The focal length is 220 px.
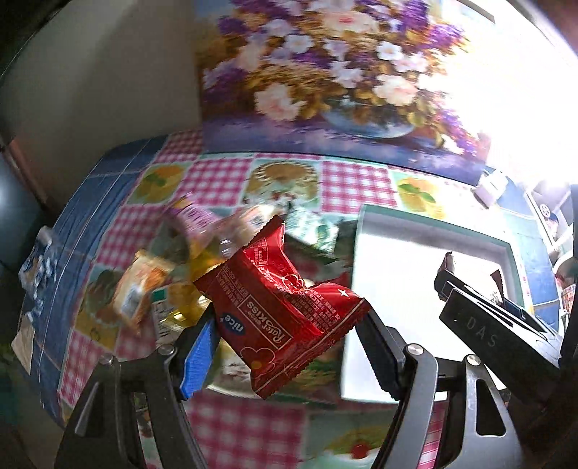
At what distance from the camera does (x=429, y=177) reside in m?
0.352

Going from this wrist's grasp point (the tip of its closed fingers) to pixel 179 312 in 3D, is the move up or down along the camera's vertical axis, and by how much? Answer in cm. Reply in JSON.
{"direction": "down", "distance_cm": 2.5}

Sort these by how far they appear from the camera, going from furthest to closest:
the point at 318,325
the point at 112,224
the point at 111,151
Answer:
the point at 111,151 > the point at 112,224 > the point at 318,325

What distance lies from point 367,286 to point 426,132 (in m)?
0.308

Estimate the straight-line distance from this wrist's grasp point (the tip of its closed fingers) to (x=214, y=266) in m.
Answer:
0.112

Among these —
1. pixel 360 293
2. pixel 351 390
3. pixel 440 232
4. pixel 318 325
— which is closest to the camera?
pixel 318 325

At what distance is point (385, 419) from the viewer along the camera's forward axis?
165mm

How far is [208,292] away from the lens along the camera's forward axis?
10.7 centimetres

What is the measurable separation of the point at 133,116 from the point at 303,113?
19.33 inches

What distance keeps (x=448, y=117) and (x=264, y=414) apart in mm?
525

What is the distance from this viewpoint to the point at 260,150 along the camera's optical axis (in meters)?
0.390

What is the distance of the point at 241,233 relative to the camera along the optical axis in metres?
0.242

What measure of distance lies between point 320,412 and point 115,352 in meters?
0.266

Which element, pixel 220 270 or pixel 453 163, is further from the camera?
pixel 453 163

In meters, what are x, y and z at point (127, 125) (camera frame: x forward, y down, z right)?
(0.448, -0.361, -0.472)

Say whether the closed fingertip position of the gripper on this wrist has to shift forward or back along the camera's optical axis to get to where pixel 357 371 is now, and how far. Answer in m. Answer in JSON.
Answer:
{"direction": "forward", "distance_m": 0.066}

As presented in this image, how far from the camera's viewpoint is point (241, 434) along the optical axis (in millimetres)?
164

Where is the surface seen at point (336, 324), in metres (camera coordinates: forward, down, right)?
(0.089, 0.033, 0.021)

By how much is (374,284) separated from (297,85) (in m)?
0.329

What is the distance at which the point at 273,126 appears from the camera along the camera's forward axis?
0.354m

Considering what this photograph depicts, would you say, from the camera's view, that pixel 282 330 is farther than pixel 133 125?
No

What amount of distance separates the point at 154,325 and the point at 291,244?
0.184 metres

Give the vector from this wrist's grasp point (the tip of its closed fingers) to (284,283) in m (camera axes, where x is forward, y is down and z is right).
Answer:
(-0.028, -0.018, -0.001)

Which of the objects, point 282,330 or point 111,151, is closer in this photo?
point 282,330

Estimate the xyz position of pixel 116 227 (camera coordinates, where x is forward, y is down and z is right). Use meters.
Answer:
(0.315, -0.038, -0.315)

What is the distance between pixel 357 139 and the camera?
34.7 centimetres

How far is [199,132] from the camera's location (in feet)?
1.477
